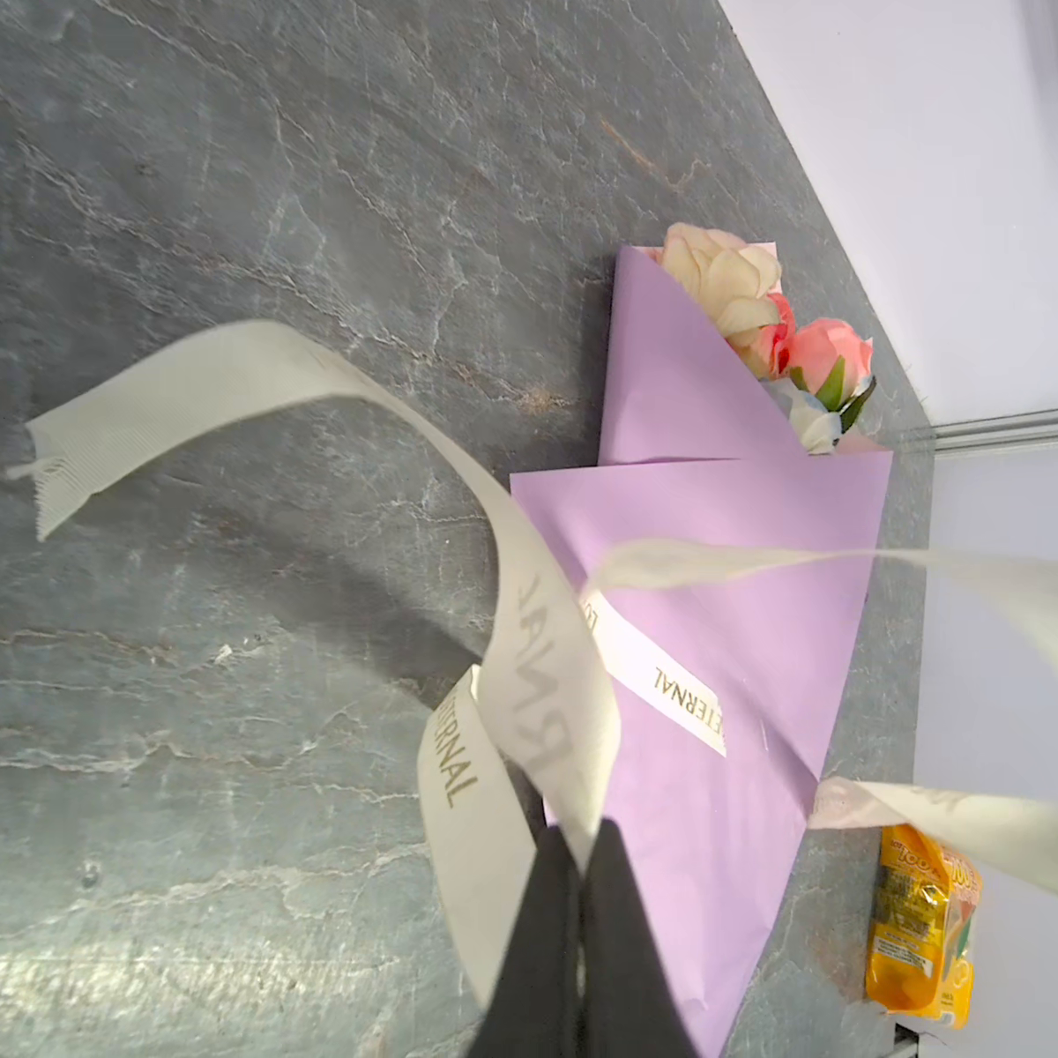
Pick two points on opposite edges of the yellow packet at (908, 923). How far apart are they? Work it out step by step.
True span ≈ 9.8 cm
Edge pixels: (873, 920), (969, 930)
Span in the image = sqrt((969 - 873)^2 + (930 - 920)^2) = 97 px
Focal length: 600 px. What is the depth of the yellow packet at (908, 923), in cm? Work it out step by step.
Depth = focal length * true span / span in the image = 600 * 9.8 / 97 = 60.6 cm
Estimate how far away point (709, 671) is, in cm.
33.6
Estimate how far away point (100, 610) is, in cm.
17.3
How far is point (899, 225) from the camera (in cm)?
60.8
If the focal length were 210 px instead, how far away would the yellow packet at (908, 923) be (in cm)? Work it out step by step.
Depth = focal length * true span / span in the image = 210 * 9.8 / 97 = 21.2 cm
